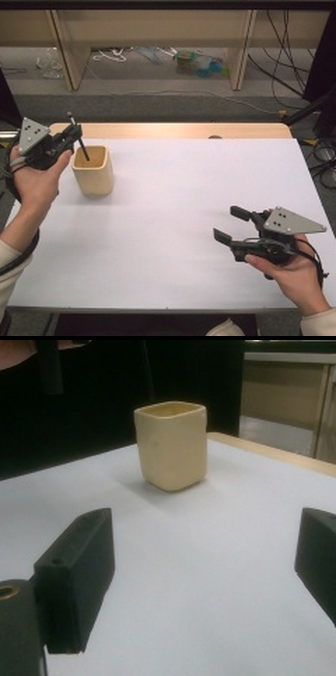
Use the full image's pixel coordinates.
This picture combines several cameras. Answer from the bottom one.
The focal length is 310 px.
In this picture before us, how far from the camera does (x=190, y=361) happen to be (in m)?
1.197

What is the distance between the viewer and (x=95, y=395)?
105.0cm

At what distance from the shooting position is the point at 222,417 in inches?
54.99

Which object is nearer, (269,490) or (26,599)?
(26,599)

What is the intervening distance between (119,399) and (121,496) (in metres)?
0.758

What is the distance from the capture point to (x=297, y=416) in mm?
1797

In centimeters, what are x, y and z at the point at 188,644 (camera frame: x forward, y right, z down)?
(23.0, 1.6, 10.4)

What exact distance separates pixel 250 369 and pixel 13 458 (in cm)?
157.7

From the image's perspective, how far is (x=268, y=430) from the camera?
107.31 inches

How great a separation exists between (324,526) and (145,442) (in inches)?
14.40

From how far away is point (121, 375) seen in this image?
1.068 metres

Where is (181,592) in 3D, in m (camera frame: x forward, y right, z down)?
(0.276, 0.012, 0.077)

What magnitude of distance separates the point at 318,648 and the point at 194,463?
0.932 ft

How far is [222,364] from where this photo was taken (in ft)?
4.191

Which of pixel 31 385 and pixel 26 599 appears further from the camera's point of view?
pixel 31 385

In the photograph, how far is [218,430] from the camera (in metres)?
1.421

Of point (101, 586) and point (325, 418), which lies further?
point (325, 418)

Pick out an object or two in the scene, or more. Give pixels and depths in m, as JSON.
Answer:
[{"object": "cup", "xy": [173, 445], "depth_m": 0.406}]
